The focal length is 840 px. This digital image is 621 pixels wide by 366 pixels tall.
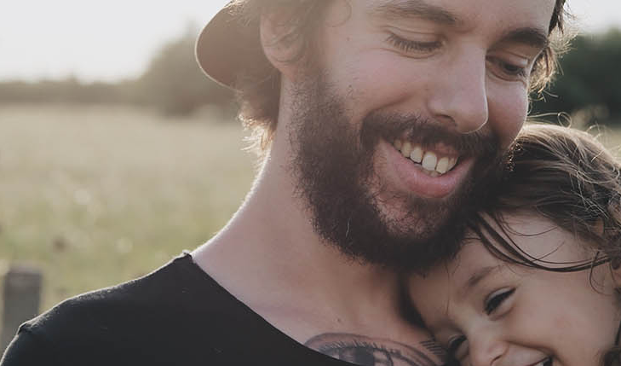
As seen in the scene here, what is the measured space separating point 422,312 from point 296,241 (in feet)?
1.22

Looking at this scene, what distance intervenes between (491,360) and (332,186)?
0.50 m

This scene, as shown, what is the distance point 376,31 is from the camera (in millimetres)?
1773

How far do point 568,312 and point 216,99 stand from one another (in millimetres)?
48473

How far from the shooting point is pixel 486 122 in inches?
72.2

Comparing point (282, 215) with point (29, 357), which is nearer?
point (29, 357)

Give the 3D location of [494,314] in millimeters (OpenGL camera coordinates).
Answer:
(416, -297, -1960)

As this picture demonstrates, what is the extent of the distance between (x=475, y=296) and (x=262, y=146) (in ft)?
2.36

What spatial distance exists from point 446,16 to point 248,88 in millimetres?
740

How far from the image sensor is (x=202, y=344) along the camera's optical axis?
156cm

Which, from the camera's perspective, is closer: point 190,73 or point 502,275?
point 502,275

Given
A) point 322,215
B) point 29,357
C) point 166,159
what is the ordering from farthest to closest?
point 166,159 → point 322,215 → point 29,357

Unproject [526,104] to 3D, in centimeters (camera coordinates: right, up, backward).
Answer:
(49, 18, -195)

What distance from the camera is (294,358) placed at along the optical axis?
1.60m

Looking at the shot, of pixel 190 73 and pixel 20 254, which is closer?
pixel 20 254

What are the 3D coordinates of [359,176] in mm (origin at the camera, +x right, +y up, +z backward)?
(102, 15, -1799)

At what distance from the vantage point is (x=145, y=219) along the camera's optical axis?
8.74m

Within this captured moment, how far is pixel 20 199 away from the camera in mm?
10849

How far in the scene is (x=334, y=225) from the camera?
183cm

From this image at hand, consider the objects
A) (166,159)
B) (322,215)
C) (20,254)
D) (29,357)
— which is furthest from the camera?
(166,159)

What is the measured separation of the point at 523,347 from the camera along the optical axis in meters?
1.93

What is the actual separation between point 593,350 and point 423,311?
0.38m

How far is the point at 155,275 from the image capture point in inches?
66.2
